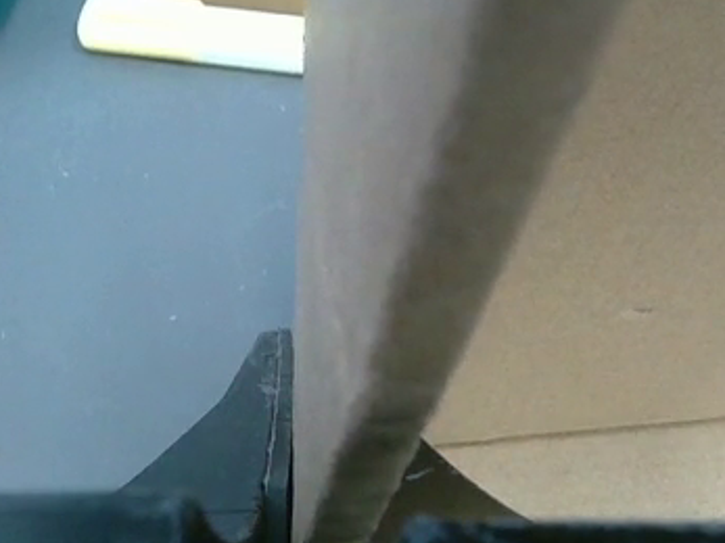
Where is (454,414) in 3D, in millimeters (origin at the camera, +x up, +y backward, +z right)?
(-35, -205, 22)

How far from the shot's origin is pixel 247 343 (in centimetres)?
24.2

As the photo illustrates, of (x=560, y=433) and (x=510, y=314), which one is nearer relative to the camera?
(x=510, y=314)

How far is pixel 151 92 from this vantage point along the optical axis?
0.289 m

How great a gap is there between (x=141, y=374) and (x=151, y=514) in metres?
0.206

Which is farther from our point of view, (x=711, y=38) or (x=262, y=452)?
(x=711, y=38)

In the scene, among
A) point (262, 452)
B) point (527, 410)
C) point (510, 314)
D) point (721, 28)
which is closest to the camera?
point (262, 452)

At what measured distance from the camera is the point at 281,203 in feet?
0.891

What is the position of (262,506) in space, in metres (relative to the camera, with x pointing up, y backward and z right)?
(-0.022, -0.076, -0.009)

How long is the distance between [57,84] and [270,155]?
8.2 cm

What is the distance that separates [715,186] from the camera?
15.0cm

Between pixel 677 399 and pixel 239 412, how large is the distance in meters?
0.145

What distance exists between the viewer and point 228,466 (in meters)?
0.086

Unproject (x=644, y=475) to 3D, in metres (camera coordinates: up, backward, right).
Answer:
(-0.053, -0.219, 0.073)

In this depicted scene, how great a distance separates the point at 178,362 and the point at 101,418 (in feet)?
0.088

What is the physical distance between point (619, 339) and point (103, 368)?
5.51 inches

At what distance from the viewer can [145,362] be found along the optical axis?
23.5 cm

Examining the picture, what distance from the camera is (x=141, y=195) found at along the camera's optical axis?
0.265 meters

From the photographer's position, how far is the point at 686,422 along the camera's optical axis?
0.736 ft

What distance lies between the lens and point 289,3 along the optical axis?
30.5cm

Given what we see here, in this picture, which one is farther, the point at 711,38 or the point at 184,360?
the point at 184,360

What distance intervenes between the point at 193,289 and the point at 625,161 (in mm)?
147

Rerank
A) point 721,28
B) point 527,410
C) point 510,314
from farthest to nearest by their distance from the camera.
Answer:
point 527,410
point 510,314
point 721,28
